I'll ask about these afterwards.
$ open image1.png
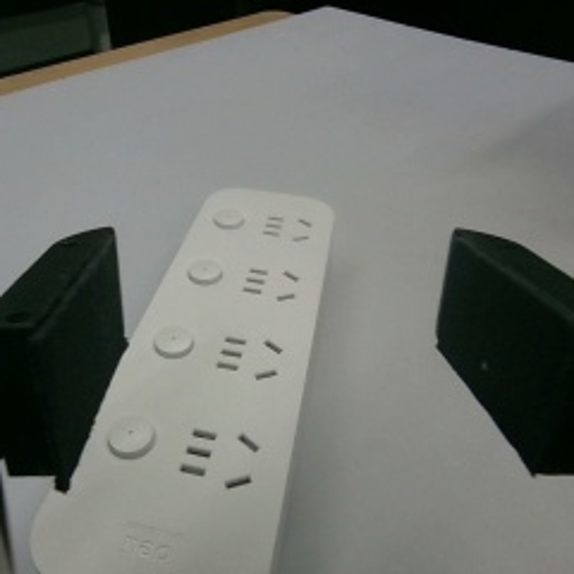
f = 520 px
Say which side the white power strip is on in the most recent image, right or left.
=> Left.
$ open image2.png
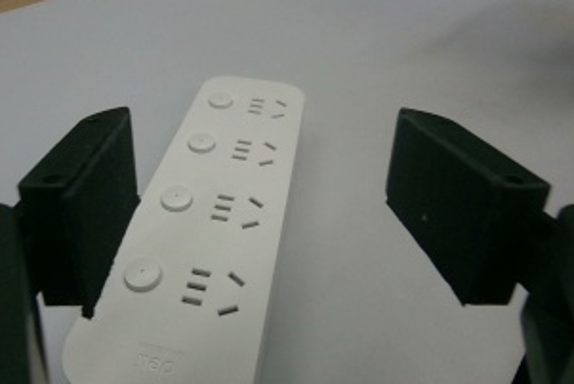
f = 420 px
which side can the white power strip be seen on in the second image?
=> Left.
